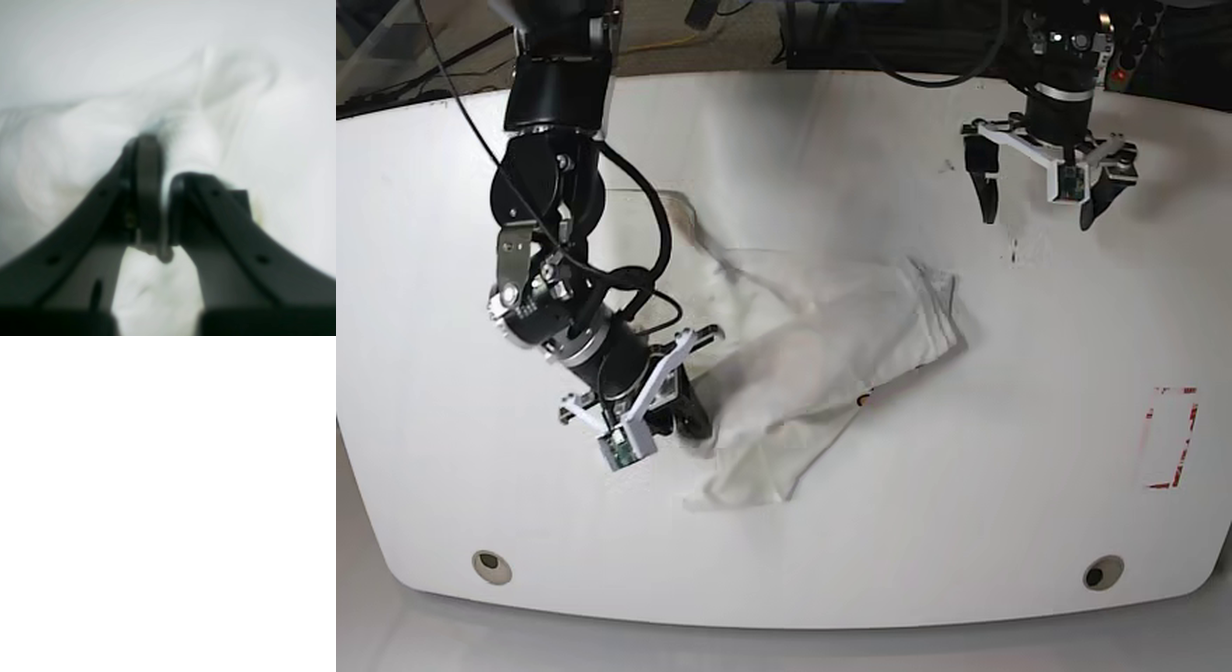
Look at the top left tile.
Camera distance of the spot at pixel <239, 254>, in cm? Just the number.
6.1

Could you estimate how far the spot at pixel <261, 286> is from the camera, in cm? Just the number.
5.3

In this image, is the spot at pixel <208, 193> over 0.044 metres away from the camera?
Yep

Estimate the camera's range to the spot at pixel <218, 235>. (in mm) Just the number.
69

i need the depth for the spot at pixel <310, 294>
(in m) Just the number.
0.051

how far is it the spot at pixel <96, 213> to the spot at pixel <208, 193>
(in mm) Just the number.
36

